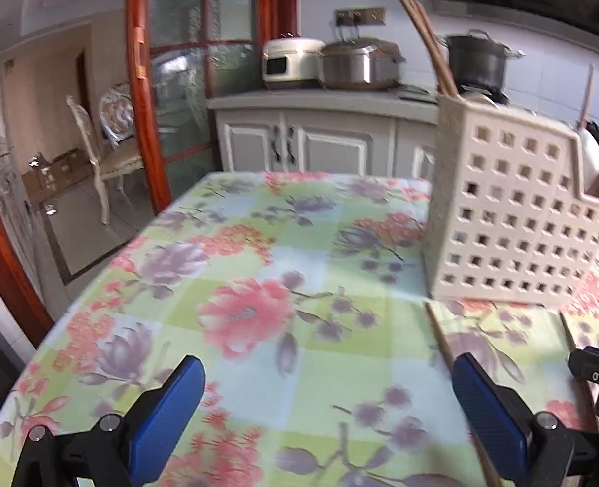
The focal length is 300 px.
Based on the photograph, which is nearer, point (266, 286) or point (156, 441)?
point (156, 441)

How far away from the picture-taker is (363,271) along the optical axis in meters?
0.256

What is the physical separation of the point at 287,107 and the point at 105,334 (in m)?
0.855

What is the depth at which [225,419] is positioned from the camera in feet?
0.490

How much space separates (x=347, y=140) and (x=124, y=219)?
6.892 ft

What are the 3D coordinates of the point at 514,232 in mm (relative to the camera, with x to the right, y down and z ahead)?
(145, -11, 170)

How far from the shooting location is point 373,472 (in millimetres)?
117

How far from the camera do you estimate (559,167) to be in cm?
13.5

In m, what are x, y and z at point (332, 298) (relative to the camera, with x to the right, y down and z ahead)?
(0.025, 0.042, 0.230)

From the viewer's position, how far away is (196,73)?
3.866 ft

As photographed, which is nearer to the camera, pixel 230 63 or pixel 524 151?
pixel 524 151

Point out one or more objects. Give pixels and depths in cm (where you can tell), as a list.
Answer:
- red-framed glass door [149, 96]
- chair [96, 159]: 194.7 cm
- kitchen counter [321, 96]: 80.0 cm

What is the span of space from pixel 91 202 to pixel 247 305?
3.339m

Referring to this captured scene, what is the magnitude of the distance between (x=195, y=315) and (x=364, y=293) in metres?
0.134

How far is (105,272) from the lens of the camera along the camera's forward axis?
0.282 metres

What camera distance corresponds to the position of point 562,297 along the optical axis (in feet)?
0.599

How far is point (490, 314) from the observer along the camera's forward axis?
199 millimetres

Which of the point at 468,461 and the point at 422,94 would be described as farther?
the point at 422,94
